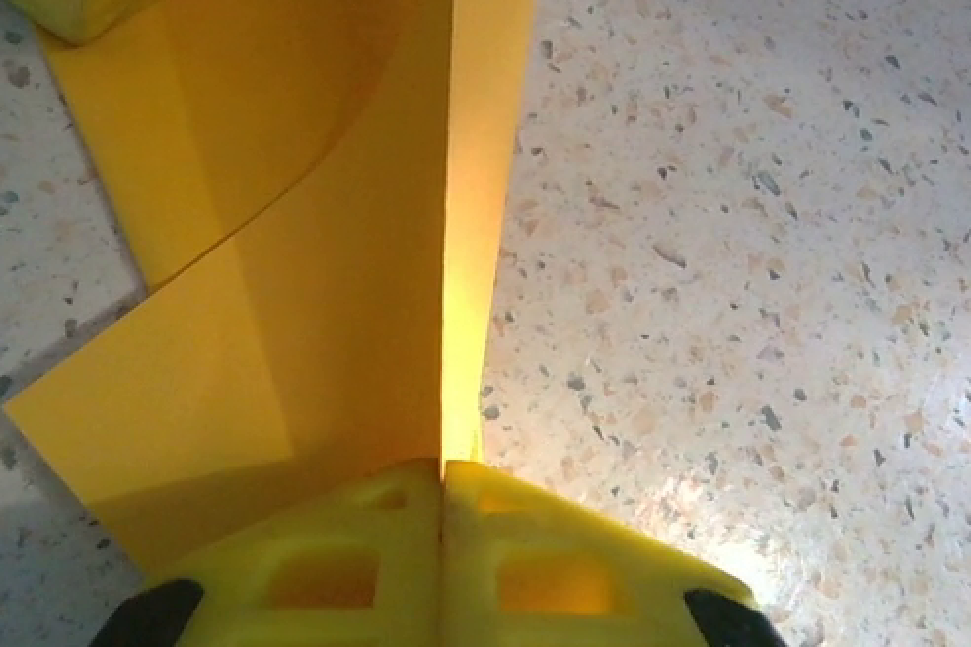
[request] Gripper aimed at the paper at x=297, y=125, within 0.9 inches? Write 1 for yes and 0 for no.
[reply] 0
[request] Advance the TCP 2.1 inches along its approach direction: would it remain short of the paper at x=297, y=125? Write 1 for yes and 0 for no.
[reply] 0
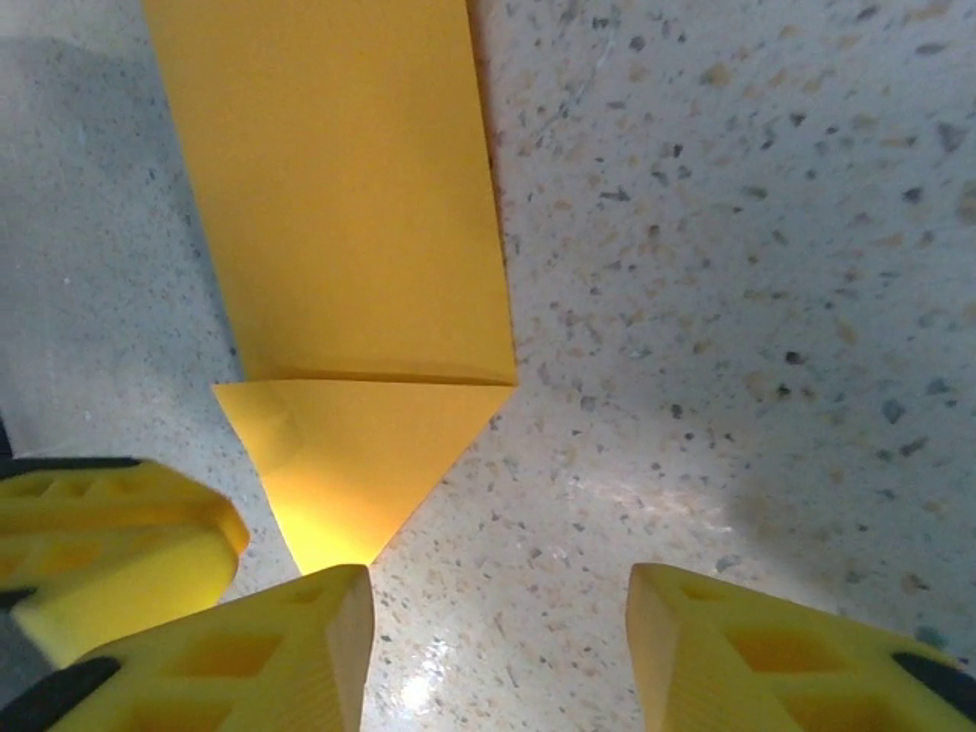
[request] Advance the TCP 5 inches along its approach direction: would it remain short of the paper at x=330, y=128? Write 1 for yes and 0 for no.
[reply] 0
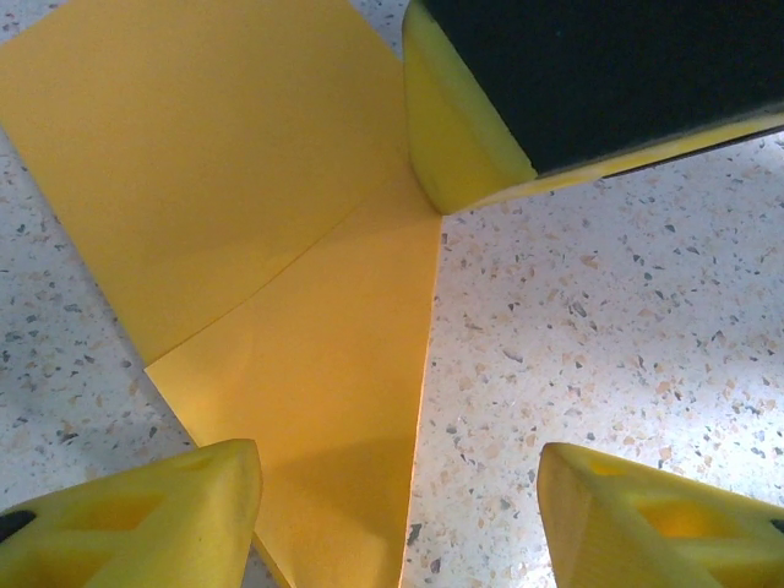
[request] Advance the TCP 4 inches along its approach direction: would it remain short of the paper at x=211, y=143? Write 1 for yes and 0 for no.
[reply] 0
